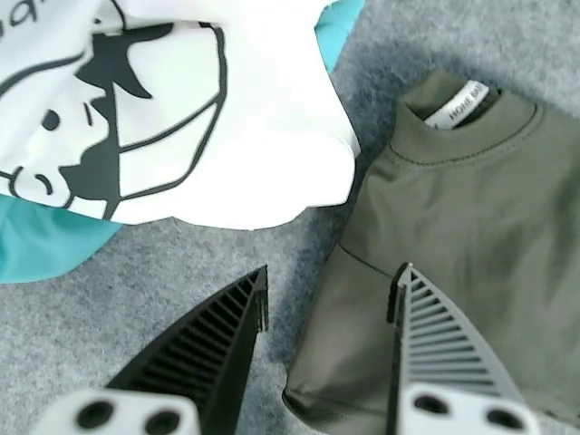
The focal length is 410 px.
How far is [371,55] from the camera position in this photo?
0.664 ft

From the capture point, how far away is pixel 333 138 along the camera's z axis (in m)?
0.17

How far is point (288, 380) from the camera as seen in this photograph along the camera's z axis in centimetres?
23.7

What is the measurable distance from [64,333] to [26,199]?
9.8 centimetres

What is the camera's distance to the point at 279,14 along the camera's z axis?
16.8 cm

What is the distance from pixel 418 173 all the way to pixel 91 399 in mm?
176

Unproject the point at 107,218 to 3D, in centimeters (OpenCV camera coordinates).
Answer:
(-7.4, 0.2, 17.4)

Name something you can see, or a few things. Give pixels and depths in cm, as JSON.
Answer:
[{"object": "teal shirt", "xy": [45, 245], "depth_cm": 20.1}, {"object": "olive shirt", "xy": [470, 227], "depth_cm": 21.6}, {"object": "white shirt", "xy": [181, 109], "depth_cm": 15.6}]

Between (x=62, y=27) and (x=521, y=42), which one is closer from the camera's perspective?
(x=62, y=27)

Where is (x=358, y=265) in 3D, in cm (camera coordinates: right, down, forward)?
(4.0, 2.8, 22.0)

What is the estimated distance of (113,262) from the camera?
0.739ft

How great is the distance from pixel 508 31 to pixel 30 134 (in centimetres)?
21.5

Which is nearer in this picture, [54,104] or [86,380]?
[54,104]

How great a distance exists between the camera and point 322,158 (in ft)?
0.58

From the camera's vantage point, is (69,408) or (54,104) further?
(54,104)

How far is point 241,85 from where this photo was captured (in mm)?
164

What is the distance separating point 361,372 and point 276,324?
53 millimetres

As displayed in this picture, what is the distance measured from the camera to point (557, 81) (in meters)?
0.21
